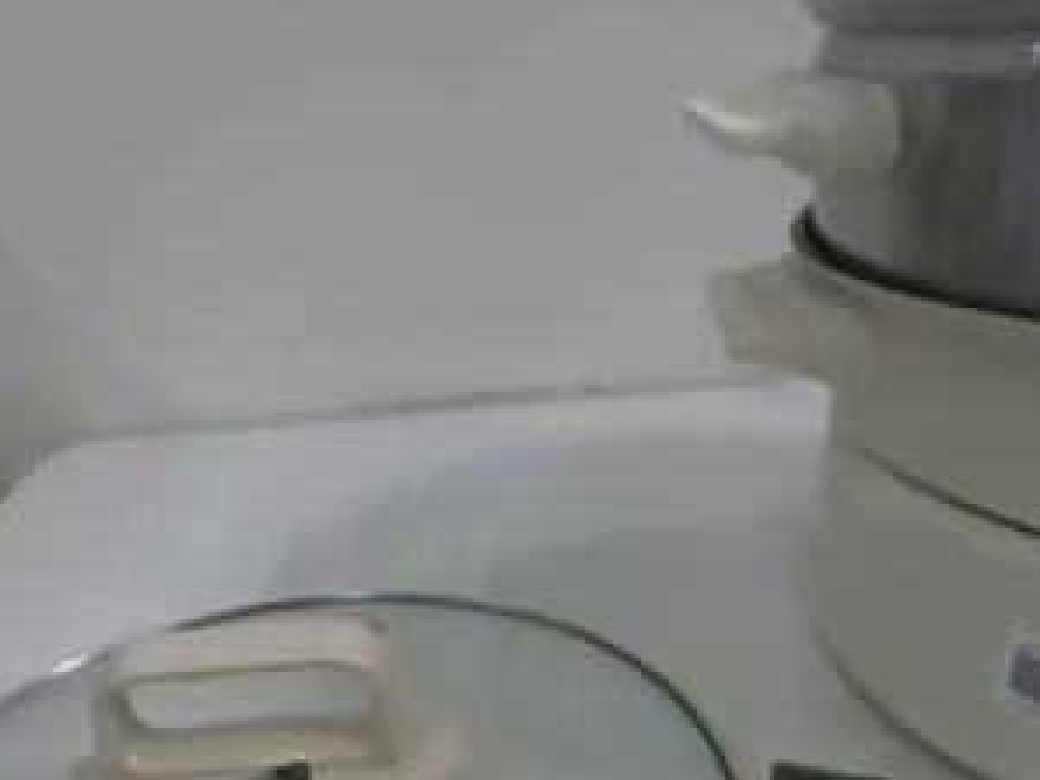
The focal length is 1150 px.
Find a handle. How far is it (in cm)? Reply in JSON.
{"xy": [274, 690], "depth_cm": 34.4}
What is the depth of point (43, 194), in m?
0.653
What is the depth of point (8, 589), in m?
0.528
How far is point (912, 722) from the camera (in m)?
0.352
